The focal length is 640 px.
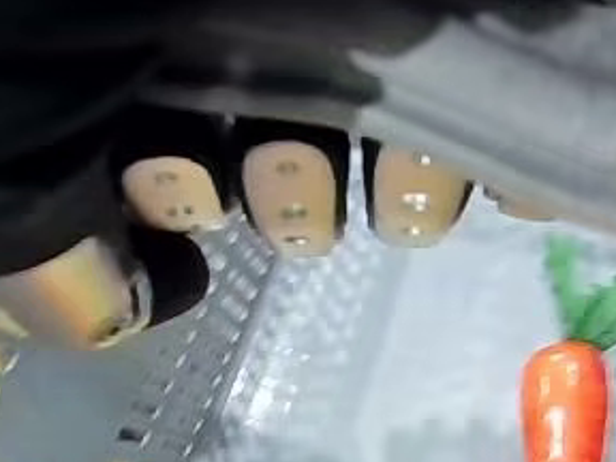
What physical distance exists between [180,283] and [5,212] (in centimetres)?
3.9

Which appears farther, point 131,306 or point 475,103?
point 131,306

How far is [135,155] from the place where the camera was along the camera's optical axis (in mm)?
84

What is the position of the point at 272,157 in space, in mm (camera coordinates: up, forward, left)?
(9, 83, 5)

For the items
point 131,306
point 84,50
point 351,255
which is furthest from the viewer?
point 351,255

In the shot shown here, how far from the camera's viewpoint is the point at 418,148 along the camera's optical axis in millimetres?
72

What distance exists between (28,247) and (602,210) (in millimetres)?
63

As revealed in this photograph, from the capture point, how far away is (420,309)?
350 millimetres

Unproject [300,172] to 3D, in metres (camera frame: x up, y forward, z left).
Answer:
(0.008, 0.086, 0.001)

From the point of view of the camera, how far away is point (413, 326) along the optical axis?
34.8 centimetres

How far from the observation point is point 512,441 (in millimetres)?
306

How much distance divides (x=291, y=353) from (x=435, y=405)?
8.5 cm

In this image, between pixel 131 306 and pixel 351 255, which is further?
pixel 351 255

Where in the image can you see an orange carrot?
(567, 452)

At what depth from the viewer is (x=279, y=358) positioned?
0.36 metres

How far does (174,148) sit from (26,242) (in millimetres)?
21

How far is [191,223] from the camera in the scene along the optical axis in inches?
3.73

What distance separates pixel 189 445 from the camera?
34.7cm
